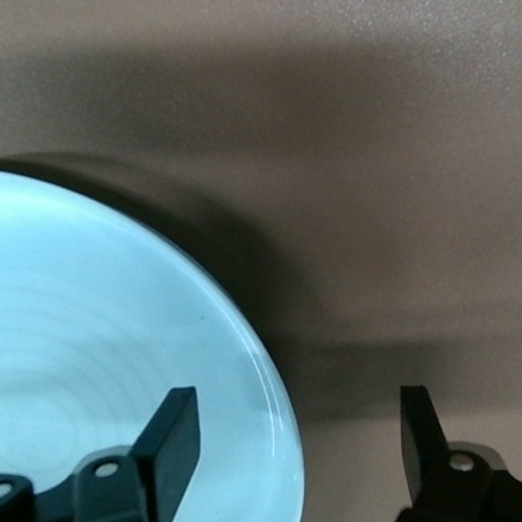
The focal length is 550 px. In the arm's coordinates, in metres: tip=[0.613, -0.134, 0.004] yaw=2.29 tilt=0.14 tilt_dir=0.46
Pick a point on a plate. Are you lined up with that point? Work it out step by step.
Plate: pixel (44, 320)
Spot straight below the gripper: (298, 408)
Gap right in the image ≈ -0.081 m
Gap up in the image ≈ 0.024 m
Image right, in the arm's axes = (cos(yaw), sin(yaw)) = (cos(2.29), sin(2.29)) = (-0.659, 0.752)
Image up, in the arm's axes = (-sin(yaw), cos(yaw)) = (-0.752, -0.659)
Move = gap right * image right + gap up * image up = -0.081 * (-0.659, 0.752) + 0.024 * (-0.752, -0.659) = (0.035, -0.077) m
New position = tip + move = (0.613, -0.134) + (0.035, -0.077) = (0.648, -0.211) m
Distance to move = sqrt(0.035^2 + (-0.077)^2) = 0.085 m
Lined up (within 0.02 m)? 0.085 >= 0.02, so no
